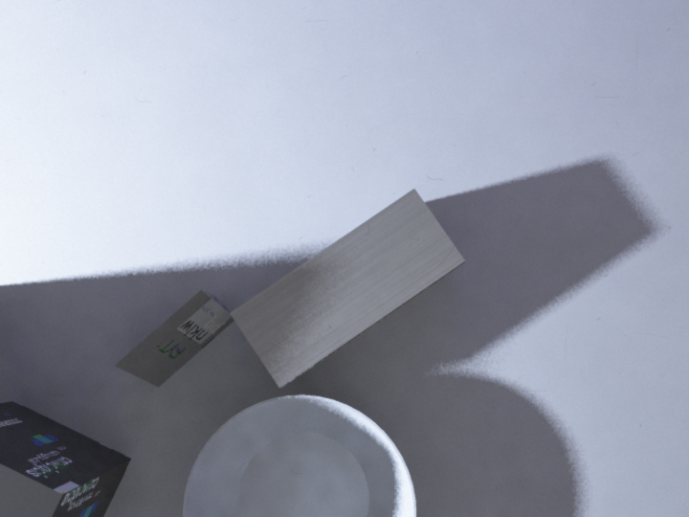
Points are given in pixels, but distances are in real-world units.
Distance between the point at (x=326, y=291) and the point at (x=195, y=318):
7 cm
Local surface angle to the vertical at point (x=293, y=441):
90°
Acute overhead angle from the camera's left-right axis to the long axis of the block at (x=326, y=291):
34°
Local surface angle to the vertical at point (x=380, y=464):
32°
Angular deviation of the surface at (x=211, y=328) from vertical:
19°
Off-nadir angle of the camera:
6°
